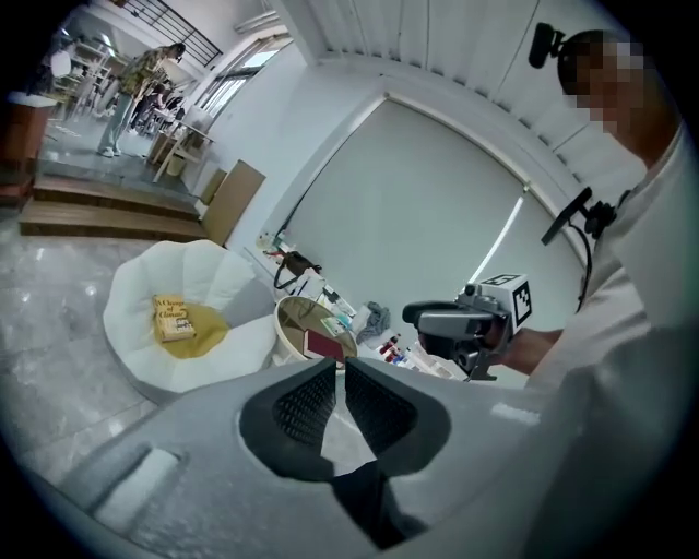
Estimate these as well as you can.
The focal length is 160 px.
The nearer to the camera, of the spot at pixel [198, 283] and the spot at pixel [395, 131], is the spot at pixel [198, 283].
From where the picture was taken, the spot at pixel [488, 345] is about 0.18 m away.
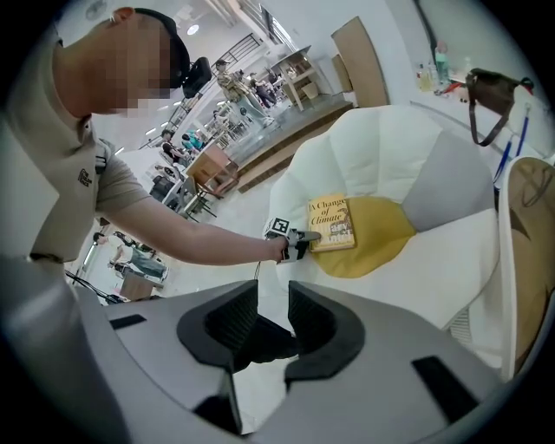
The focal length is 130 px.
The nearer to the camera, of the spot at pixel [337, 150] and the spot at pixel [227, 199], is the spot at pixel [337, 150].
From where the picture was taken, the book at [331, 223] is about 0.49 m away.
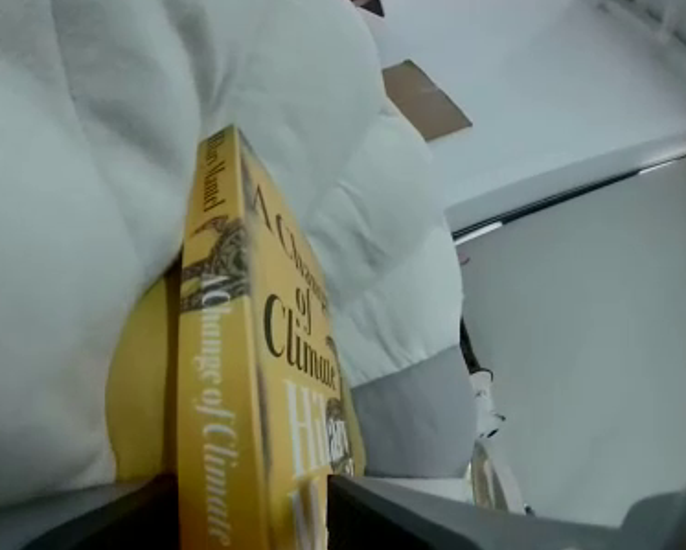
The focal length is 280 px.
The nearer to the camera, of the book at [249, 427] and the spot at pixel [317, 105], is the book at [249, 427].
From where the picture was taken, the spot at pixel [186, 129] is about 0.10 m away.
